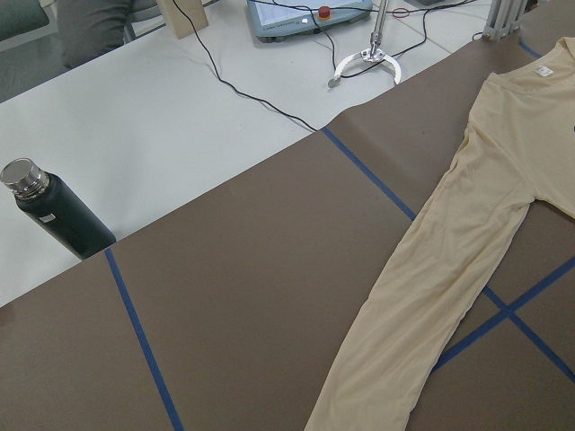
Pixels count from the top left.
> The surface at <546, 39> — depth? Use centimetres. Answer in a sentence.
I'd say 75.7 centimeters.
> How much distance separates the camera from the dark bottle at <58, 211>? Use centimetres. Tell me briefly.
Around 62.8 centimeters.
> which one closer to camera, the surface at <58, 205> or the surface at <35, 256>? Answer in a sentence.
The surface at <58, 205> is nearer.
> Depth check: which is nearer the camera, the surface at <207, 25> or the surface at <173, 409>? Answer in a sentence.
The surface at <173, 409> is closer.
